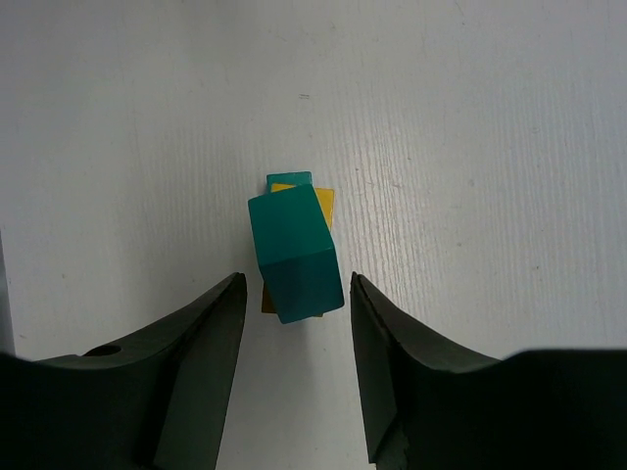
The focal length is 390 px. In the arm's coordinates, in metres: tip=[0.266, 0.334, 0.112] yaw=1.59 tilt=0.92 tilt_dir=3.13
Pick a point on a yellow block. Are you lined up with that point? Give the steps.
Yellow block: at (327, 196)
Spot straight below the gripper: (297, 283)
Error right in the picture ≈ 0.012 m
Error up in the picture ≈ 0.035 m
Picture right, in the arm's axes = (cos(yaw), sin(yaw)) = (cos(1.59), sin(1.59)) = (-0.019, 1.000)
Picture up, in the arm's axes = (-sin(yaw), cos(yaw)) = (-1.000, -0.019)
Move = error right × picture right + error up × picture up = 0.012 × (-0.019, 1.000) + 0.035 × (-1.000, -0.019) = (-0.035, 0.011) m
Goal = tip + move = (0.266, 0.334) + (-0.035, 0.011) = (0.231, 0.345) m
Distance to move = √((-0.035)² + 0.011²) = 0.037 m
Lined up (within 0.02 m)? 0.037 ≥ 0.02, so no
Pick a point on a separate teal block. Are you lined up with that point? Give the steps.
Separate teal block: at (295, 247)
Spot straight below the gripper: (297, 283)
Error right in the picture ≈ -0.001 m
Error up in the picture ≈ 0.014 m
Picture right, in the arm's axes = (cos(yaw), sin(yaw)) = (cos(1.59), sin(1.59)) = (-0.019, 1.000)
Picture up, in the arm's axes = (-sin(yaw), cos(yaw)) = (-1.000, -0.019)
Move = error right × picture right + error up × picture up = -0.001 × (-0.019, 1.000) + 0.014 × (-1.000, -0.019) = (-0.014, -0.001) m
Goal = tip + move = (0.266, 0.334) + (-0.014, -0.001) = (0.252, 0.333) m
Distance to move = √((-0.014)² + (-0.001)²) = 0.014 m
Lined up (within 0.02 m)? 0.014 < 0.02, so yes
